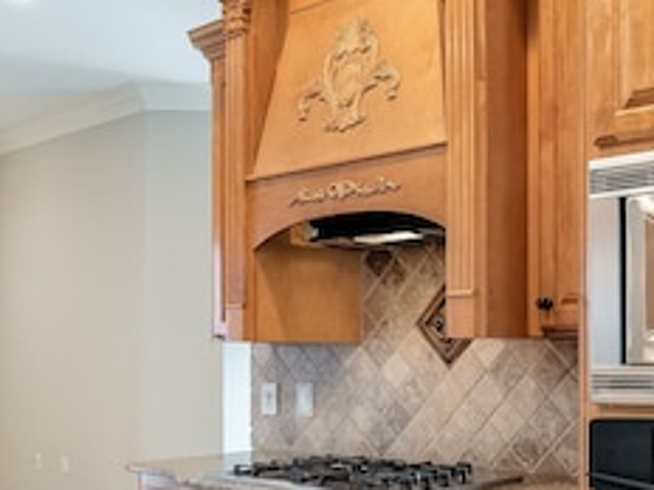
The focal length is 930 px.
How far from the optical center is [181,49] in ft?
19.0

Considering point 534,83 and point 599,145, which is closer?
point 599,145

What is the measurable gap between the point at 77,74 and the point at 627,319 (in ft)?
16.8

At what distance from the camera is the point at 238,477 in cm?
275

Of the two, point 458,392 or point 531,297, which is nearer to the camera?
point 531,297

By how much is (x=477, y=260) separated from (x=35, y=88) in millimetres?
4897

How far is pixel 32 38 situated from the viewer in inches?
221

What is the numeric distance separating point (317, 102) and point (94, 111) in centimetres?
433

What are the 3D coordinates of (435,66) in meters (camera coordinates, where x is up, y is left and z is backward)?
(0.49, -0.31, -2.64)

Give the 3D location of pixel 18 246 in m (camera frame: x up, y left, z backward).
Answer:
(-0.05, 2.37, -7.69)

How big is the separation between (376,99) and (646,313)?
1.25 metres

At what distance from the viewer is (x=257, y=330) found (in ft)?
10.2

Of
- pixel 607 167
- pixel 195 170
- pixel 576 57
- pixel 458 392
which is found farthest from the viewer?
pixel 195 170

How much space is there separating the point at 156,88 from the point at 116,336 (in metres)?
1.70

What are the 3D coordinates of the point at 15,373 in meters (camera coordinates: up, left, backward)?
(-1.04, 2.40, -7.59)

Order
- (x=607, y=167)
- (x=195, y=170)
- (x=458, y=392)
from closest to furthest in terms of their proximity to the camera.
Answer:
(x=607, y=167) → (x=458, y=392) → (x=195, y=170)

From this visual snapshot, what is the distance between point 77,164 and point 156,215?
3.30 feet

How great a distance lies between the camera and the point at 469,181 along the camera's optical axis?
96.2 inches

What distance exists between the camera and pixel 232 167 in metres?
3.22

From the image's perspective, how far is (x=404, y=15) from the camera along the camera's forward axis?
9.09 ft

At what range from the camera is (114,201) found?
22.3 ft

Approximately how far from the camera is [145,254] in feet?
21.2

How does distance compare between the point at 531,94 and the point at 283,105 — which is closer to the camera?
the point at 531,94
